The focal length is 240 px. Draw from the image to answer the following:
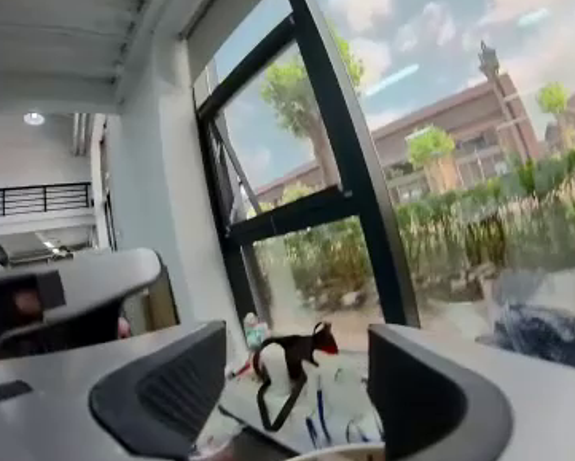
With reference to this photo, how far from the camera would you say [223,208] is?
1.33 meters

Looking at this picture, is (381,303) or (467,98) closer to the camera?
(467,98)

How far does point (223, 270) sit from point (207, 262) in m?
0.11

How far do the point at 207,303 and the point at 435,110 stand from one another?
128.3cm

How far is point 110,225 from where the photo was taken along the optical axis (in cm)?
527.4

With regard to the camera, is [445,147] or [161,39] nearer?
[445,147]

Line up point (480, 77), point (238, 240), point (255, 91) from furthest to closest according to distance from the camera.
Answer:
point (238, 240) → point (255, 91) → point (480, 77)

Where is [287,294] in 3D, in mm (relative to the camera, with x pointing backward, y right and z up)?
(-1200, 0, -323)

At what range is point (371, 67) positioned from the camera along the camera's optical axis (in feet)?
2.10

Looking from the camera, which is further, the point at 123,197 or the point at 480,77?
the point at 123,197

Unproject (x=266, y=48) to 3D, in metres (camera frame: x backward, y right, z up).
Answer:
(-0.916, -0.097, 0.824)

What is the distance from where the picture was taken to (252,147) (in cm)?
116.1

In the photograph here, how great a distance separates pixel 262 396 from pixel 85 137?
24.987 feet

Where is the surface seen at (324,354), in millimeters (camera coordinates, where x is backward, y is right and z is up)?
(-760, 121, -418)

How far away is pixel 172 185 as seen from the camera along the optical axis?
3.912 feet

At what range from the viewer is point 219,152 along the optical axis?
1.36 meters

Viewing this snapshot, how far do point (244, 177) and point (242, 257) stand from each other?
456 mm

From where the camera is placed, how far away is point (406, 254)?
2.395ft

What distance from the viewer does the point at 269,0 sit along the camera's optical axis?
33.85 inches

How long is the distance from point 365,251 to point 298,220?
0.926 ft

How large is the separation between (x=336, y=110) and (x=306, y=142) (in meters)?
0.22

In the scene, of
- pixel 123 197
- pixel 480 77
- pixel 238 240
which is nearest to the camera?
pixel 480 77

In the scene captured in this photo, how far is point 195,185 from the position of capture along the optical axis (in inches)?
50.57
